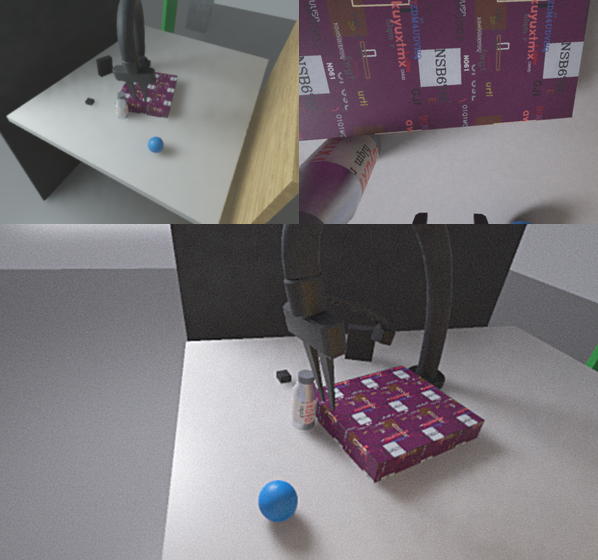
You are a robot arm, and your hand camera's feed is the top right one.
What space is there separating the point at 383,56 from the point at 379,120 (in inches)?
1.76

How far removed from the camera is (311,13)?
0.121 meters

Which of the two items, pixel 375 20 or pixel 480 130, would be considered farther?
pixel 480 130

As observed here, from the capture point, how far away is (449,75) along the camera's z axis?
0.464ft

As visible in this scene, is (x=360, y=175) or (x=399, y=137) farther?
(x=399, y=137)

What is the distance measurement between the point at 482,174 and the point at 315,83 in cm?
17.8

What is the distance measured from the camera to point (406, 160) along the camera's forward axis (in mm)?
210

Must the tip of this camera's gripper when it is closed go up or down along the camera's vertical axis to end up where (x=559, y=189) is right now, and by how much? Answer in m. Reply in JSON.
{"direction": "down", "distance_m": 0.034}

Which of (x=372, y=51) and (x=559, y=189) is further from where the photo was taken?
(x=559, y=189)

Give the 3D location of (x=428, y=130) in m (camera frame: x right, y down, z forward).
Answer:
(-0.020, 0.018, 0.202)

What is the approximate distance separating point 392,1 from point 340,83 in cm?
6.1

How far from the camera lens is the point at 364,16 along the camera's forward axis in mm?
124

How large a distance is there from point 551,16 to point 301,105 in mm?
177

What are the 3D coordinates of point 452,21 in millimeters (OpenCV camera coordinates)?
(2, -57, 131)

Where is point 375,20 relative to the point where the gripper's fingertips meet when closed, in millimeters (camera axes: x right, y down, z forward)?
(-46, -114, 10)

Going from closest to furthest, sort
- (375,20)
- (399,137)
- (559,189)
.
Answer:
(375,20)
(399,137)
(559,189)

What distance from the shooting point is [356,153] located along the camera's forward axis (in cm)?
15.1

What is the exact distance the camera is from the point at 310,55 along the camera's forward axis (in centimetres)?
12.8

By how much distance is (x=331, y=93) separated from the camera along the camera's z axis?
137 millimetres

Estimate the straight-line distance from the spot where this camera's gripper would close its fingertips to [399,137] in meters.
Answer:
0.104

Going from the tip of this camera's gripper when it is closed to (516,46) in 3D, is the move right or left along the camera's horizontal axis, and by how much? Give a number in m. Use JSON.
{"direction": "right", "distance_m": 0.045}

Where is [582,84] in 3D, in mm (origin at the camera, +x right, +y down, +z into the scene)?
(134, -27, 205)

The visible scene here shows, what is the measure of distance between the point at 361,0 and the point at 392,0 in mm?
18

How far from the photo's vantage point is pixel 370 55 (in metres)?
0.132

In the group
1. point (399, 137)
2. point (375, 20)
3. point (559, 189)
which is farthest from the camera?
point (559, 189)

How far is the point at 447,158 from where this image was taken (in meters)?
0.214

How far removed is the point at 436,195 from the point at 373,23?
18.2 cm
